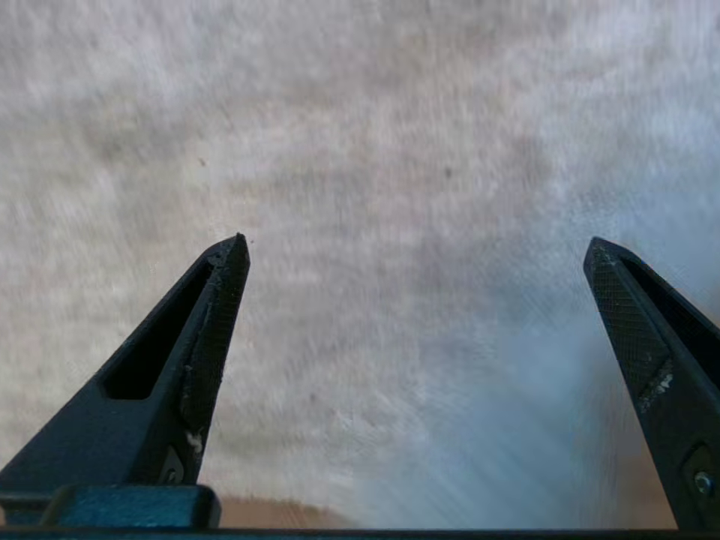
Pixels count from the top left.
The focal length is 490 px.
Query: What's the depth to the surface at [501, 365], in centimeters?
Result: 35.2 centimeters, roughly.
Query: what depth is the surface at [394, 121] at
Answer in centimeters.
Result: Looks like 30.0 centimeters.
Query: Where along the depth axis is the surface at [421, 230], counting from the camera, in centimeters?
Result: About 32.4 centimeters from the camera.
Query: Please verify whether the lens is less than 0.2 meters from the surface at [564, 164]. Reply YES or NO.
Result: NO
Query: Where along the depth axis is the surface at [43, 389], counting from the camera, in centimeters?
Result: Somewhere near 44.6 centimeters.
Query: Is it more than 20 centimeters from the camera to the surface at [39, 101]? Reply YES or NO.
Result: YES
